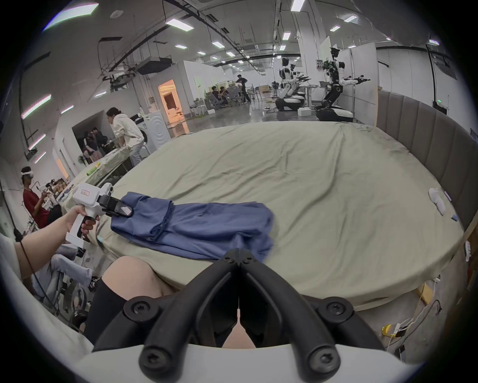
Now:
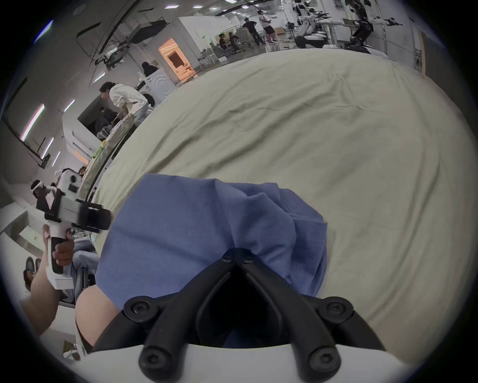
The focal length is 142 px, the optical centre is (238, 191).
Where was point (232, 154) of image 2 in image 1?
[224, 194]
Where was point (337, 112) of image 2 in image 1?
[273, 176]
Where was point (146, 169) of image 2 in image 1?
[168, 196]
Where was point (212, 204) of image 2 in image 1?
[219, 208]
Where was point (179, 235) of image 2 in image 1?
[204, 219]
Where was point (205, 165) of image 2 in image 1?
[211, 198]
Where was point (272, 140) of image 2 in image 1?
[242, 189]
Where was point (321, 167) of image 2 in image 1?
[259, 199]
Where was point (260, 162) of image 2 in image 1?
[236, 197]
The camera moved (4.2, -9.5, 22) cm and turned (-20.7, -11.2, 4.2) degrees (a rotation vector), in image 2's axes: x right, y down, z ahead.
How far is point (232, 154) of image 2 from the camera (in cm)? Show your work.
Match in image 1: (224, 194)
Lens distortion: small
Without the rotation = (224, 194) rotated by (20.7, 11.2, -4.2) degrees = (250, 141)
Parallax in x = 250 − 232 = 18 px
Pixels from centre = 250 − 238 = 12 px
Depth = (focal length × move right − pixels from centre × move ahead) / parallax = (142 × 4.2 − 12 × 22) / 18 = (596.4 − 264) / 18 = 332.4 / 18 = 18.5 cm
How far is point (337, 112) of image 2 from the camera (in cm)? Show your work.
Match in image 1: (273, 176)
Lens distortion: too large to triangulate
Depth by eye ≈ 14.9 cm
